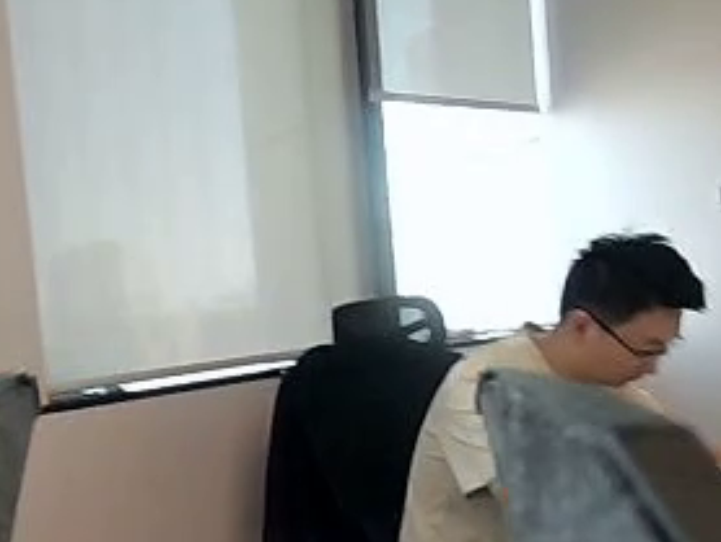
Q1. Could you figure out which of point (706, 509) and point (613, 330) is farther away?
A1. Measured from the camera, the farther of point (706, 509) and point (613, 330) is point (613, 330).

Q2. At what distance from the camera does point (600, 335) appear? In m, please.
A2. Seen from the camera, point (600, 335) lies at a depth of 1.329 m.

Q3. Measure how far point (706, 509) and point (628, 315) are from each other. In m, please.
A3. The distance separating point (706, 509) and point (628, 315) is roughly 1.307 m.

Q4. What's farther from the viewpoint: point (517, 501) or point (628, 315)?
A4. Of point (517, 501) and point (628, 315), the more remote from the camera is point (628, 315).

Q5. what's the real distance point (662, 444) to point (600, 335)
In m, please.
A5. A string stretched from point (662, 444) to point (600, 335) would measure 1.308 m.

